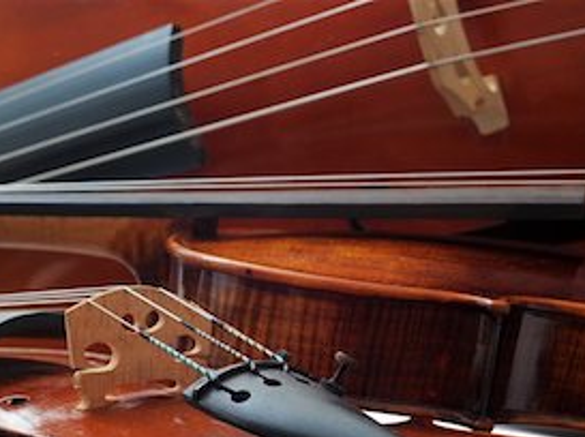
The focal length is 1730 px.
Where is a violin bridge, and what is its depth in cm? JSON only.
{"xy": [127, 345], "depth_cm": 44.5}
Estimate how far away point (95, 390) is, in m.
0.442
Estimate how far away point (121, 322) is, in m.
0.446
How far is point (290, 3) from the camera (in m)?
0.574
